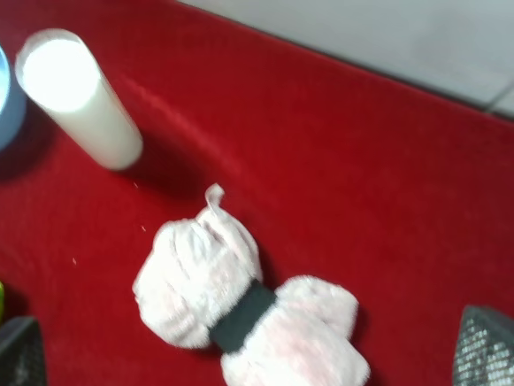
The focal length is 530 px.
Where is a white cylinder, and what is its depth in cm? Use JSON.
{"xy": [60, 75], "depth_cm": 33.9}
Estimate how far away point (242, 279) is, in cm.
39.0
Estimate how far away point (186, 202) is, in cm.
47.0
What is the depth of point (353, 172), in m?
0.472
